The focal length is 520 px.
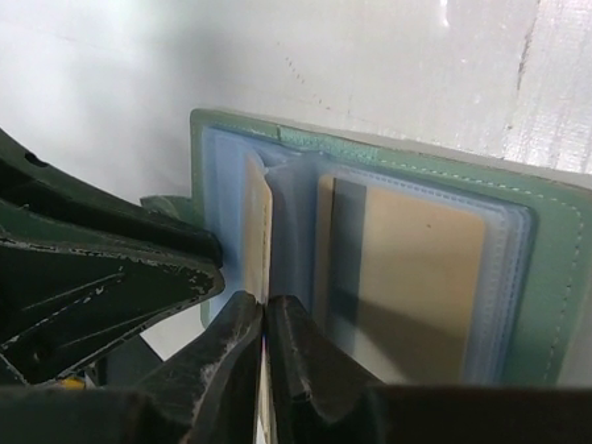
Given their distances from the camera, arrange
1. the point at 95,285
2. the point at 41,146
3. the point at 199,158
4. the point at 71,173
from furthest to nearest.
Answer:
the point at 41,146
the point at 71,173
the point at 199,158
the point at 95,285

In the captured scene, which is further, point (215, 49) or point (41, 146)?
point (41, 146)

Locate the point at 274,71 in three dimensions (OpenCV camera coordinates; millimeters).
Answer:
(-7, -52, 180)

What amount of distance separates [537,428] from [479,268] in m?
0.101

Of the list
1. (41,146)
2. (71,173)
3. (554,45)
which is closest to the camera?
(554,45)

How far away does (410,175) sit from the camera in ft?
0.468

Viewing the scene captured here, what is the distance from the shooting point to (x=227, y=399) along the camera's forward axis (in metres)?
0.072

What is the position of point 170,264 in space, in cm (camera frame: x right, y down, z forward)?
(-4.6, 1.5, 18.7)

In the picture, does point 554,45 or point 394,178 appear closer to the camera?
point 554,45

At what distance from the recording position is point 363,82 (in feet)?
0.498

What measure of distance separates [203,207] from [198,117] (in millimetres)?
38

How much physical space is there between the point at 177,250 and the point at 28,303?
55 millimetres

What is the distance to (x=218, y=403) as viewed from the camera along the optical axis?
0.066 meters

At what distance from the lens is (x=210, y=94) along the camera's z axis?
21.1cm

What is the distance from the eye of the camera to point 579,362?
0.118 metres

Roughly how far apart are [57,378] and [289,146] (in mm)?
119

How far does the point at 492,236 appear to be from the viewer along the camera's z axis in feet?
0.411

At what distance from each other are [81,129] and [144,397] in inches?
12.74

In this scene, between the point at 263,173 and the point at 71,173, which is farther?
the point at 71,173

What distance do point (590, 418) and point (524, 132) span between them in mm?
99

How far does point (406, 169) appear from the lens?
5.66 inches

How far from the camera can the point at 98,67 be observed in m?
0.289

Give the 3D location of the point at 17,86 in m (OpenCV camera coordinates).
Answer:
(-0.233, -0.114, 0.423)
